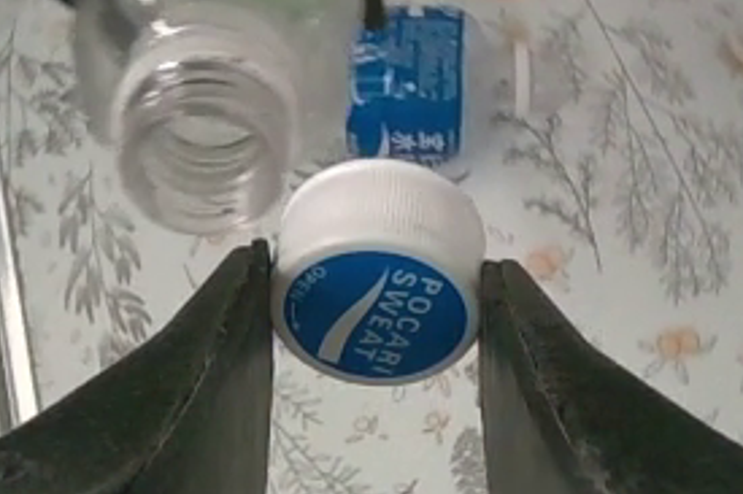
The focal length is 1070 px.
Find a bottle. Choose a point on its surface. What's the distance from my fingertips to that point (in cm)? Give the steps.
Where the fingertips would meet: pixel (381, 280), depth ≈ 14.9 cm
Bottle: pixel (214, 1), depth ≈ 17.8 cm
Ahead = object depth − fingertip depth = 17.8 − 14.9 = 2.9 cm
Right of the fingertips ≈ -2.8 cm
Down from the fingertips ≈ -4.3 cm
Distance = √(ahead² + right² + down²) = √(2.9² + (-2.8)² + (-4.3)²) = 5.9 cm
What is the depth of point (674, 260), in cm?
43.9
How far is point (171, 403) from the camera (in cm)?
8.7
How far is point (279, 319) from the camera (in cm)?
13.9
